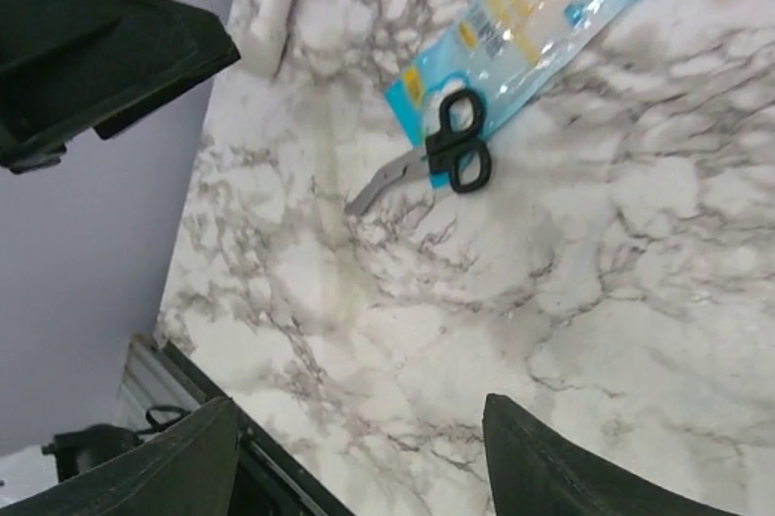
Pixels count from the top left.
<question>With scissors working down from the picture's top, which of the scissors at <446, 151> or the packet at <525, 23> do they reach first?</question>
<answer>the packet</answer>
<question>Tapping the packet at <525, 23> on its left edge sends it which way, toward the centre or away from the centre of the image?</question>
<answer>away from the centre</answer>
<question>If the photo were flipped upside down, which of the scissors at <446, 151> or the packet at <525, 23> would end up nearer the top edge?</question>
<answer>the scissors</answer>
